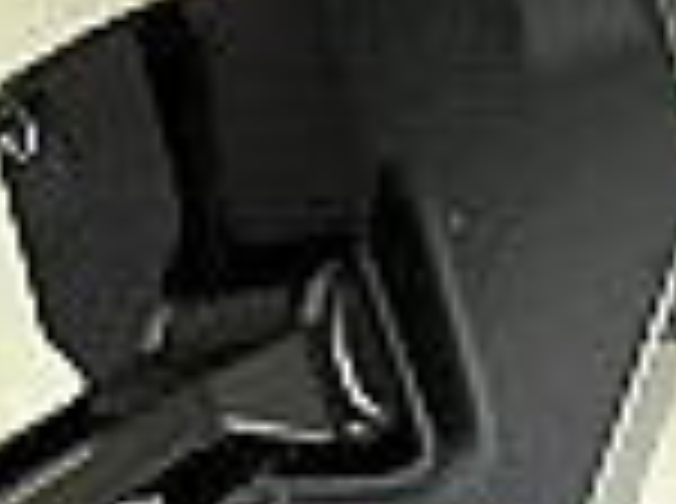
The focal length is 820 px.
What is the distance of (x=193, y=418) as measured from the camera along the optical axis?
474 mm

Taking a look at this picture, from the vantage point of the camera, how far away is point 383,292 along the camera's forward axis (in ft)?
1.813

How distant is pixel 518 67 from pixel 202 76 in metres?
0.307

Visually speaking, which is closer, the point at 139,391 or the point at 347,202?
the point at 139,391

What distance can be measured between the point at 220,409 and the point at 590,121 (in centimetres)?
28.4

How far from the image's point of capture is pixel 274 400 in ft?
1.670

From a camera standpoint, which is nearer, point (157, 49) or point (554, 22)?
point (554, 22)

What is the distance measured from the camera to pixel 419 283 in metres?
0.571

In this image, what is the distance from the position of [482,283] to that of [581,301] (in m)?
0.069

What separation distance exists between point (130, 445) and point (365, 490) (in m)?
0.225

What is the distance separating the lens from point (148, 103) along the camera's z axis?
70.0 centimetres

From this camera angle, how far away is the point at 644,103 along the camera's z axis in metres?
0.479

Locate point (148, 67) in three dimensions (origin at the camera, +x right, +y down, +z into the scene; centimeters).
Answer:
(-15.9, -15.8, 69.9)

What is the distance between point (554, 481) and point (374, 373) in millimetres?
145

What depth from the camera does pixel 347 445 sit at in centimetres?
67.1

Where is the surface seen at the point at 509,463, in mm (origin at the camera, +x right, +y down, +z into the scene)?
(120, 148, 573)

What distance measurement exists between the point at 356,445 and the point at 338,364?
0.506 ft

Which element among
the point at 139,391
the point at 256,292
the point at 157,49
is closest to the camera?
the point at 139,391

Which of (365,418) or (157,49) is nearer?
(365,418)

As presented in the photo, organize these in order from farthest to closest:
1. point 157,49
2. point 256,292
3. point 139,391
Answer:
1. point 157,49
2. point 256,292
3. point 139,391

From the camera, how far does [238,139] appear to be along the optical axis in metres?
0.698

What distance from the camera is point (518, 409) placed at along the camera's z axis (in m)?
0.561

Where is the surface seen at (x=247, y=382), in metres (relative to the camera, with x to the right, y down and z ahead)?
(-0.052, 0.077, 0.500)
